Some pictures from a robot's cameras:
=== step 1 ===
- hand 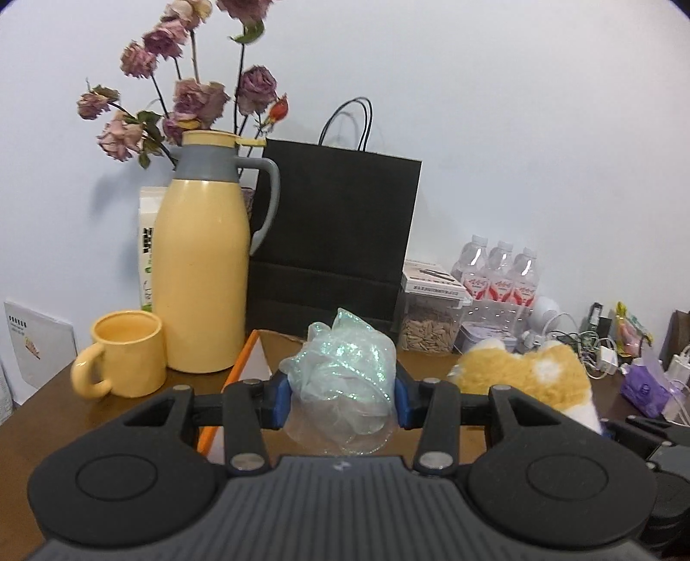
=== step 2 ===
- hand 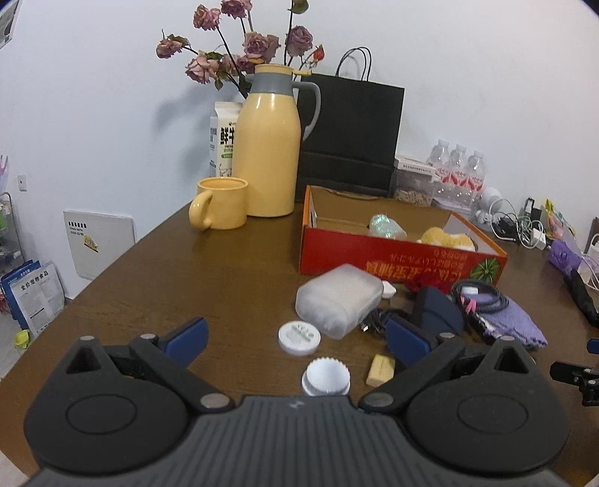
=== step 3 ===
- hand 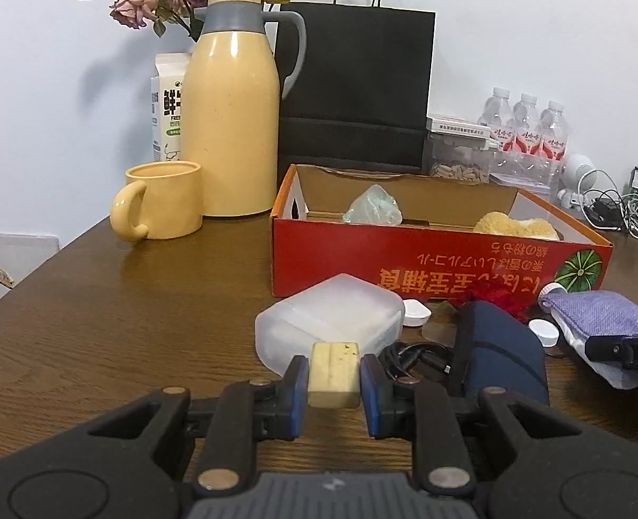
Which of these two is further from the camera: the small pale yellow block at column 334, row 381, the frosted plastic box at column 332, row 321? The frosted plastic box.
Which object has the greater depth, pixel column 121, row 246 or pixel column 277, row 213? Pixel column 121, row 246.
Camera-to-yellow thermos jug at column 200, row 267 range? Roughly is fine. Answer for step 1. 362 mm.
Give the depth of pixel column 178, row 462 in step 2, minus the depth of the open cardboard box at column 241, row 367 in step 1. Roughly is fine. -278 mm.
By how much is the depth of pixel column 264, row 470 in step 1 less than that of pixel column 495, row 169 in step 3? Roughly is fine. 624 mm.
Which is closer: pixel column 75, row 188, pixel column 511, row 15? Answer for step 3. Pixel column 511, row 15.
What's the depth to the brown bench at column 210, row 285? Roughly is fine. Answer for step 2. 340 mm.
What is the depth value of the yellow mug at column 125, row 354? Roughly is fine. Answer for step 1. 297 mm.
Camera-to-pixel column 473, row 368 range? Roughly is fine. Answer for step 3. 192 mm.
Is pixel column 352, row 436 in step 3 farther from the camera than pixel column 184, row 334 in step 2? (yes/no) Yes.
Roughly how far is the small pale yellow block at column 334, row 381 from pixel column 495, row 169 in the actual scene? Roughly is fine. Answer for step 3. 677 mm.
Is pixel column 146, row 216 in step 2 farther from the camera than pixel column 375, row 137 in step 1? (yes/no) Yes.
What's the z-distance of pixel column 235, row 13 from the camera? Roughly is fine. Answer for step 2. 409 mm.
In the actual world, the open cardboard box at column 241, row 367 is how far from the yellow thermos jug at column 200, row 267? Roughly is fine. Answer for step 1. 134 mm.
